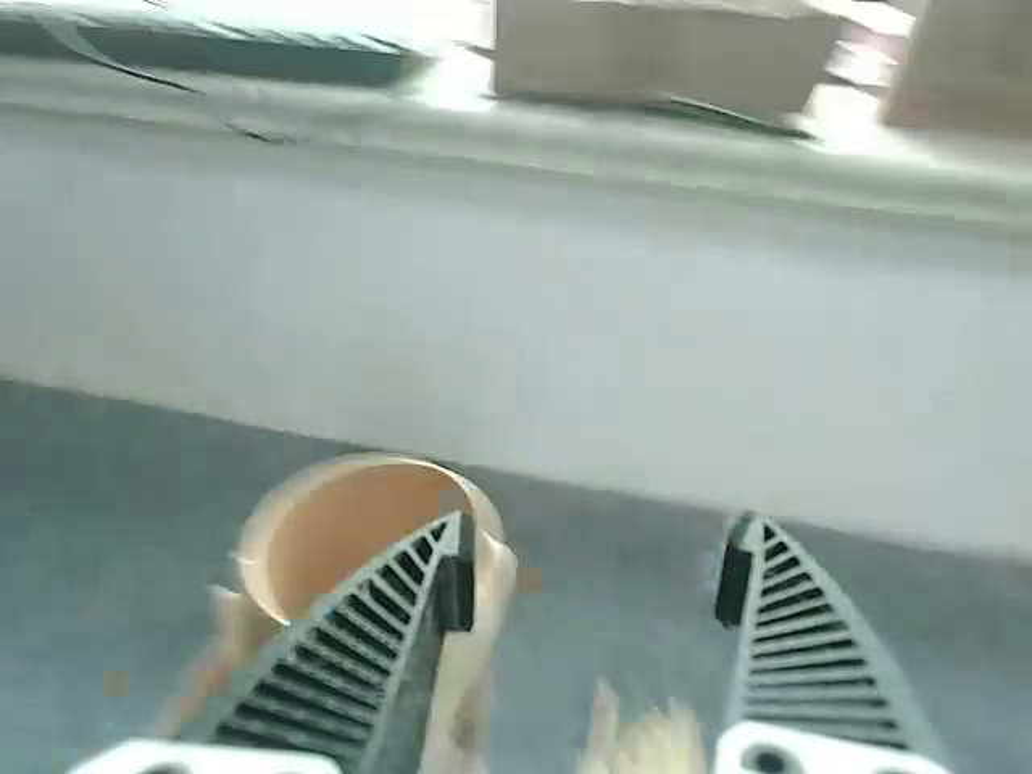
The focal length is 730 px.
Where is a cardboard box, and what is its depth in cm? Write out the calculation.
Location: (753, 63)
Endpoints: (495, 59), (828, 59)
Span in pixels = 828 - 495 = 333 px
True span ~ 16.6 cm
Distance from the camera = focal length * true span / span in pixels = 730 * 16.6 / 333 = 36.4 cm
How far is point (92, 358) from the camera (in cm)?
59.2
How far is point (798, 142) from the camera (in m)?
0.360
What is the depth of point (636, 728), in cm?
37.7
